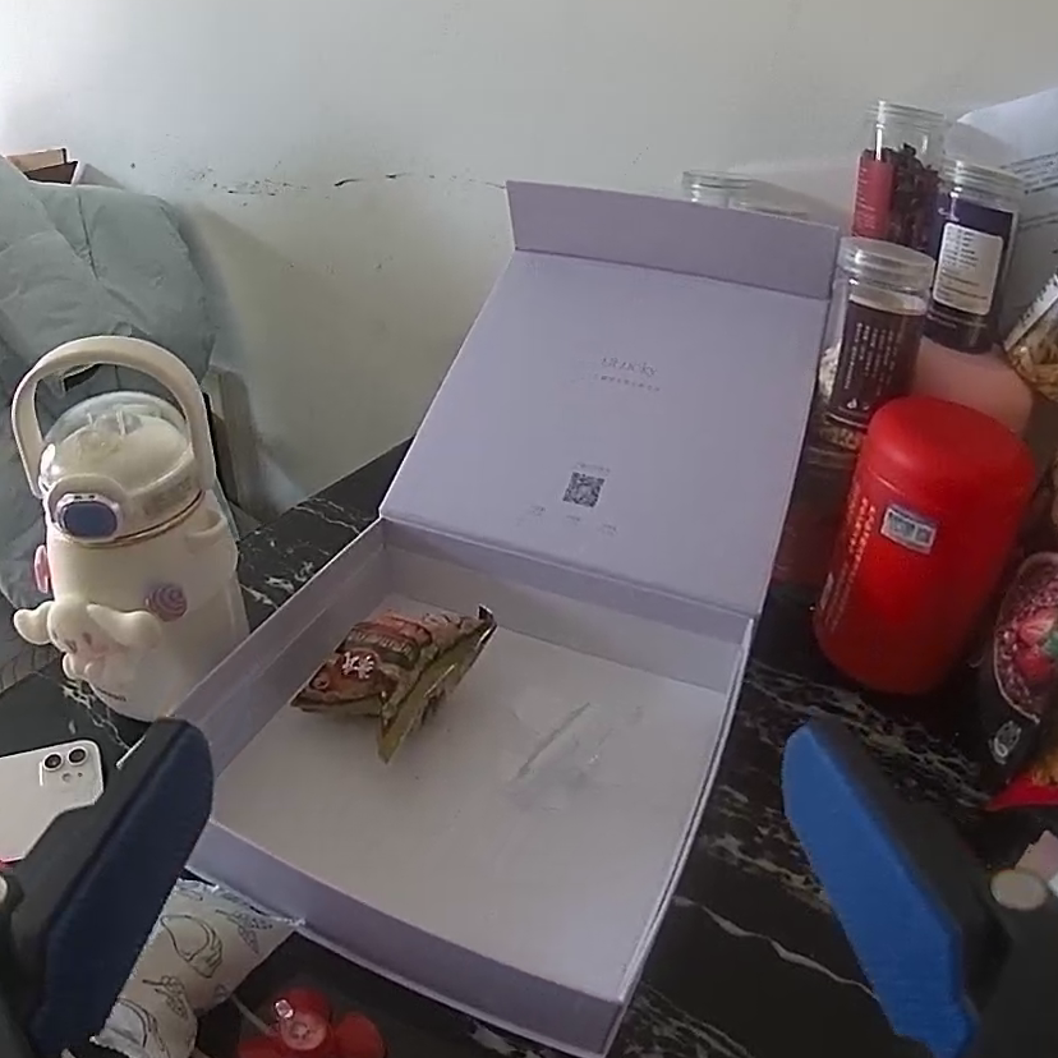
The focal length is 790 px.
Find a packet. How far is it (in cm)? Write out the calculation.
Location: (392, 670)
Endpoints: (355, 626), (441, 699)
Size in the image = sqrt((441 - 355)^2 + (699 - 626)^2) = 113 px
Real size: about 5.6 cm
Depth = focal length * real size / size in the image = 790 * 5.6 / 113 = 39.2 cm
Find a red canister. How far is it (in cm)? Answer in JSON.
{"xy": [939, 491], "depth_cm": 34.9}
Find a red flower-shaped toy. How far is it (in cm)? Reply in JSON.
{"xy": [314, 1044], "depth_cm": 22.6}
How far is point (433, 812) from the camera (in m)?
0.350
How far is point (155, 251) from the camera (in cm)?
91.3
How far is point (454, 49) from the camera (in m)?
0.644
